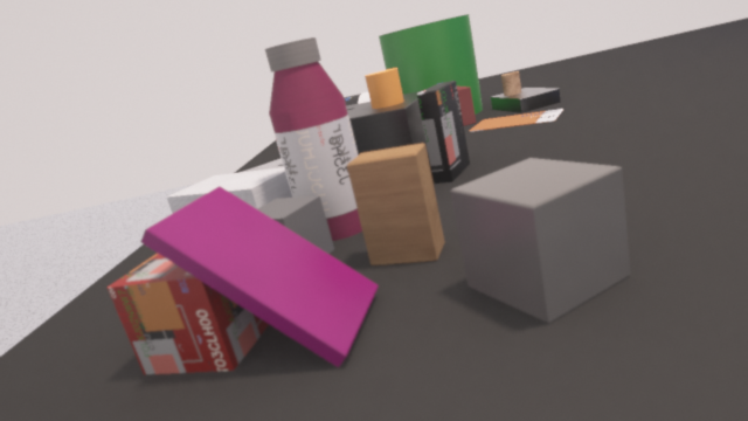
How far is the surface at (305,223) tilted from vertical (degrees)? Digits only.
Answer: 0
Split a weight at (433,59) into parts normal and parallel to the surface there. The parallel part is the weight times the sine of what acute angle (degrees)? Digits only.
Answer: 89
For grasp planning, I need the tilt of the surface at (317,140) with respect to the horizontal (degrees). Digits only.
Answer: 90
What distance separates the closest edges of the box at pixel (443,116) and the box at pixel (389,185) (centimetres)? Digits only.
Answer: 11
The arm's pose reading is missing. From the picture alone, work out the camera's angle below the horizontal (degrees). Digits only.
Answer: 17
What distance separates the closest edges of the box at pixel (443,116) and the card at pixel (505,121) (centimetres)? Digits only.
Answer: 13
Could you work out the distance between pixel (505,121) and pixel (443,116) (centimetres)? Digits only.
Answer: 20
